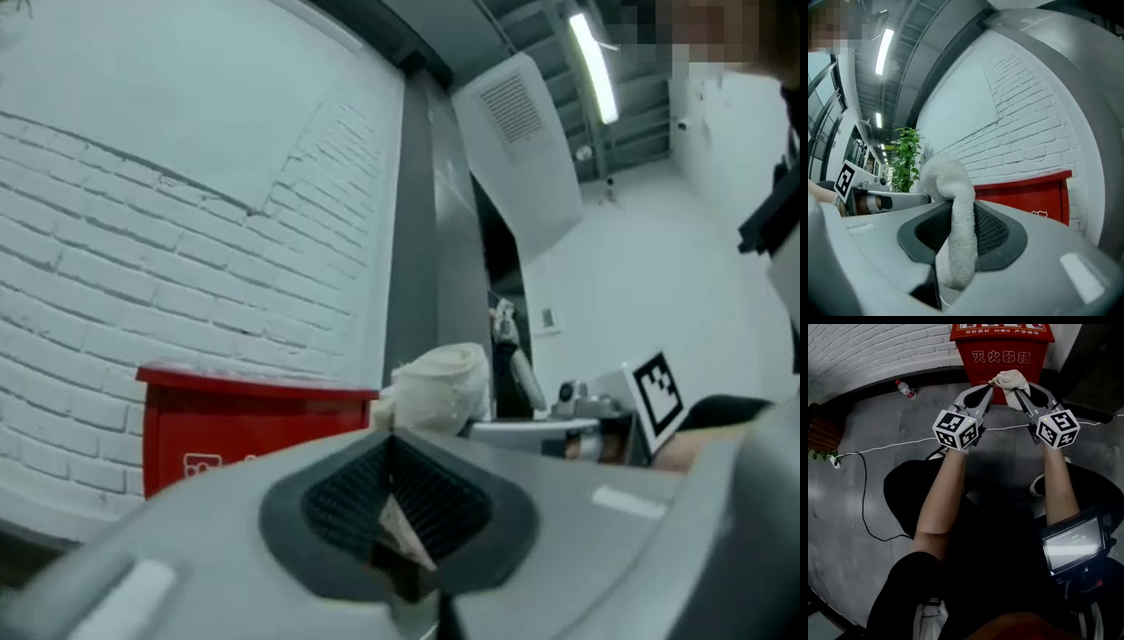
Which one is deeper in the image, the box at (257, 426) or point (457, 127)?
point (457, 127)
Between point (343, 228) and point (469, 156), which is nearer the lens?
point (343, 228)
What depth does the camera see point (356, 109) at?
87.2 cm
Looking at this photo, what's the depth of point (357, 308)?
71.3 cm
From where the camera stands, is point (486, 304) or point (286, 156) closer?
point (286, 156)
what is distance between the box at (257, 426) and point (469, 156)
253.0 cm
What's the as-the-crow-flies distance from point (457, 127) to point (286, 156)?
136.8 cm
